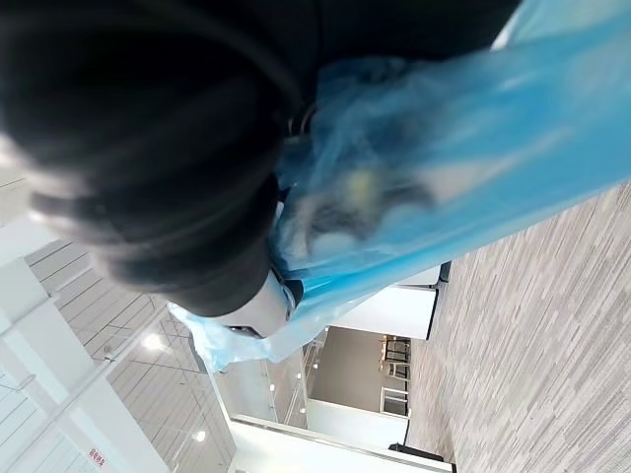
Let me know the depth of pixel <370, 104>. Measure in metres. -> Its depth is about 0.075 m.
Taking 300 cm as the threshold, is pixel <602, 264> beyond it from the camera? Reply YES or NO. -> NO
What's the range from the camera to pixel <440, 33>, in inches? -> 2.4 in from the camera.
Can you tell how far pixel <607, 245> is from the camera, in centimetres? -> Close to 112.0 cm.
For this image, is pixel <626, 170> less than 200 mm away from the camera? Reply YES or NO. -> YES
